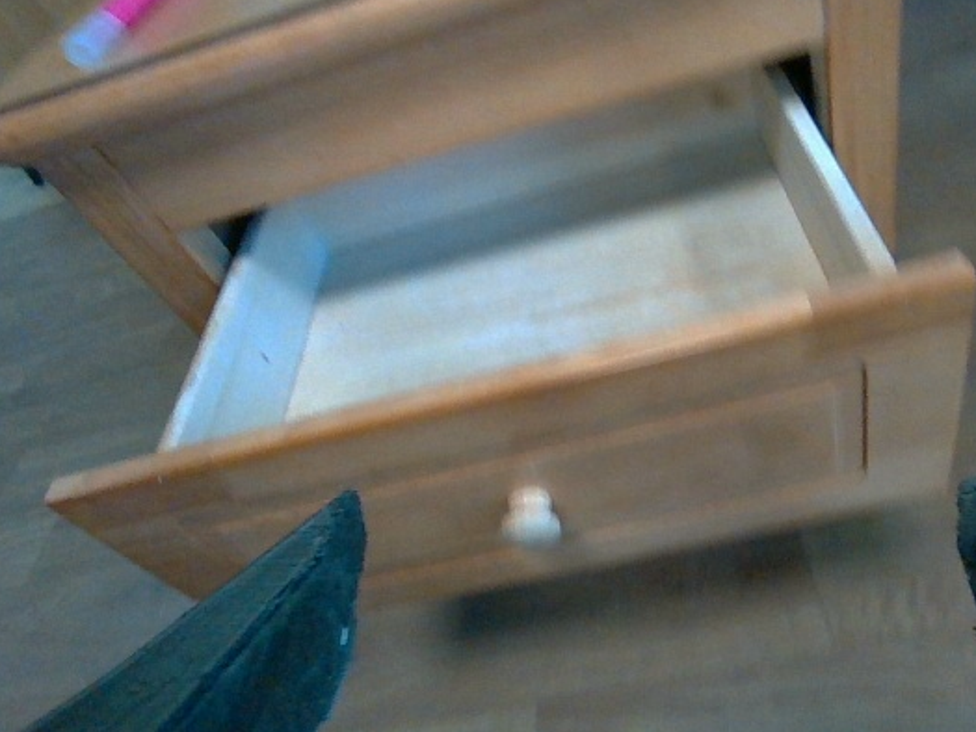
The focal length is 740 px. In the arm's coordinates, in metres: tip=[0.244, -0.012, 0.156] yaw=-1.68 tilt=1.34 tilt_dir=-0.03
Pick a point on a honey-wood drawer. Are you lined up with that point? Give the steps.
Honey-wood drawer: at (698, 443)
Spot straight below the gripper: below the image
Error right in the image ≈ -0.010 m
Error up in the image ≈ 0.134 m
Image right, in the arm's axes = (cos(yaw), sin(yaw)) = (cos(-1.68), sin(-1.68)) = (-0.109, -0.994)
Image up, in the arm's axes = (-sin(yaw), cos(yaw)) = (0.994, -0.109)
Move = error right × image right + error up × image up = -0.010 × (-0.109, -0.994) + 0.134 × (0.994, -0.109) = (0.134, -0.005) m
Goal = tip + move = (0.244, -0.012) + (0.134, -0.005) = (0.378, -0.017) m
Distance to move = √(0.134² + (-0.005)²) = 0.134 m
Lined up (within 0.02 m)? 0.134 ≥ 0.02, so no
